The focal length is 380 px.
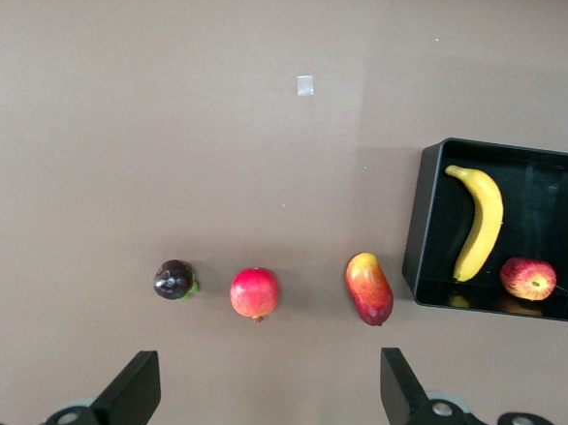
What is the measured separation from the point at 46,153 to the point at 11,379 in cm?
41.9

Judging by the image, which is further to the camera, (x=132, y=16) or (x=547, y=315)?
(x=132, y=16)

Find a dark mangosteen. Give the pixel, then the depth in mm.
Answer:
[174, 279], 586 mm

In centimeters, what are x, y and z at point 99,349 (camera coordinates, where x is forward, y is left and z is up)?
(67.1, 32.8, -24.3)

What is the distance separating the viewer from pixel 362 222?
24.41 inches

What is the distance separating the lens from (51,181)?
622 mm

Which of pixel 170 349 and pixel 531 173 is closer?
pixel 531 173

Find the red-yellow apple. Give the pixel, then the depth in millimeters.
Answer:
[529, 277], 568 millimeters

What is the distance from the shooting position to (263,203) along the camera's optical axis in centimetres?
61.8

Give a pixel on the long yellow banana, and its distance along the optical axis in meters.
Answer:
(480, 223), 0.580 meters

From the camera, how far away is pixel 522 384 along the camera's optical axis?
66.3 cm

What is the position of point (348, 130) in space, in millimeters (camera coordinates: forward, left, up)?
(595, -103, 131)

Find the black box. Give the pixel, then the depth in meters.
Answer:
(424,223), 0.535 meters

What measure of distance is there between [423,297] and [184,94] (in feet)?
1.585

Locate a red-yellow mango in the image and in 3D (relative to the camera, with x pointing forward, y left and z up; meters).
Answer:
(368, 287), at (0.578, -0.132, -0.116)

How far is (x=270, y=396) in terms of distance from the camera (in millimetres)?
678

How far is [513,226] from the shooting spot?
2.007 ft

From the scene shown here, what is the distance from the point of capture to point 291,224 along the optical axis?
0.623 meters

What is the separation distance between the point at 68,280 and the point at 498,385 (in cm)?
78.8

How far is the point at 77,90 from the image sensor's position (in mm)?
596

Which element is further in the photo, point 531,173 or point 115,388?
point 531,173

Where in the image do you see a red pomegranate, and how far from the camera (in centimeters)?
(253, 292), 57.6 centimeters

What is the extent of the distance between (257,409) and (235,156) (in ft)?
1.512
